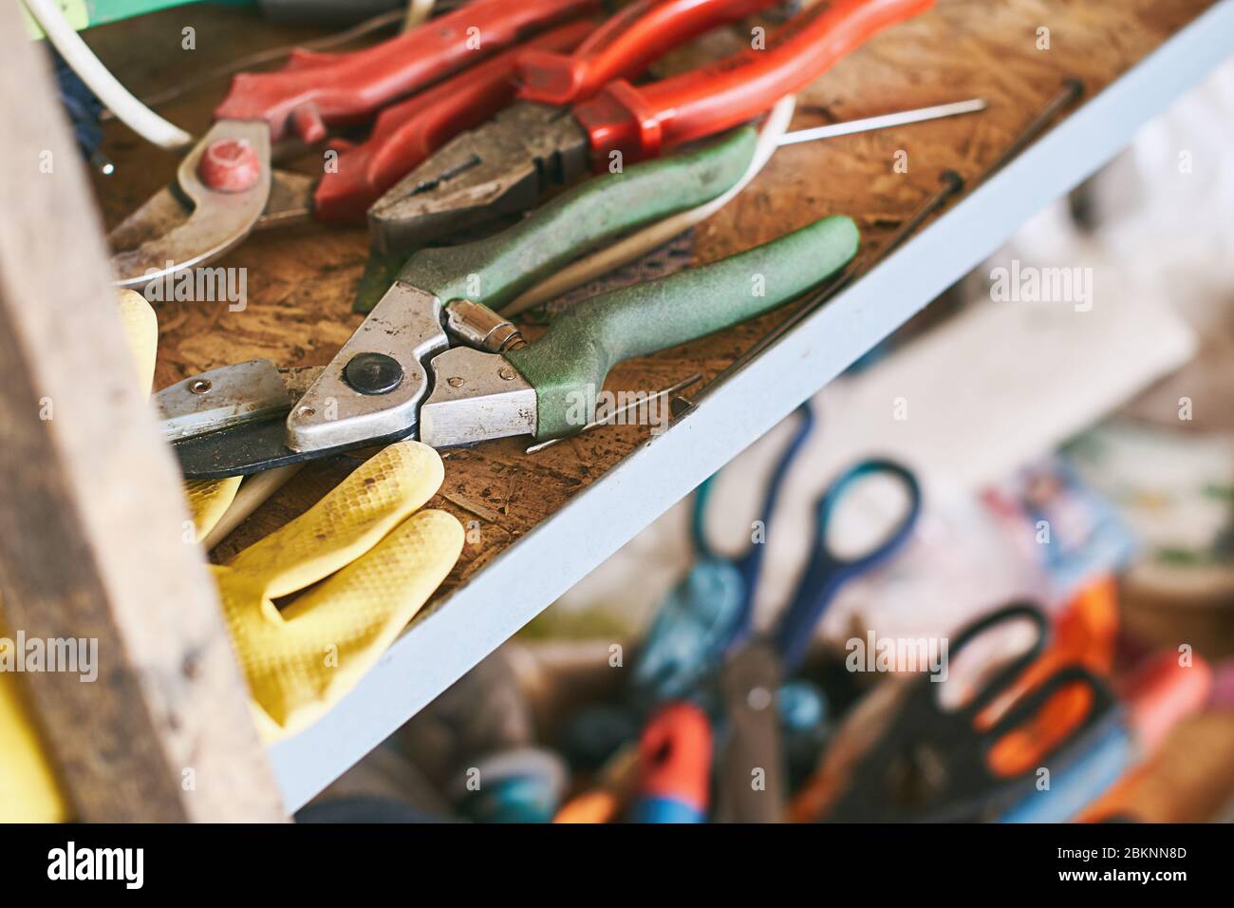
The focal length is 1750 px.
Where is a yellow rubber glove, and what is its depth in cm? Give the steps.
Position in the image: (354, 587)
Edges: (253, 701), (439, 456)
Apparent span = √((439 − 253)² + (701 − 456)²) = 308 px
Real span ≈ 8.7 cm
Distance = focal length × real span ÷ apparent span = 1750 × 8.7 ÷ 308 = 49.4 cm
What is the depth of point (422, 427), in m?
0.53
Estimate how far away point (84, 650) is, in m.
0.42
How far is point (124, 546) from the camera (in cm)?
40.7
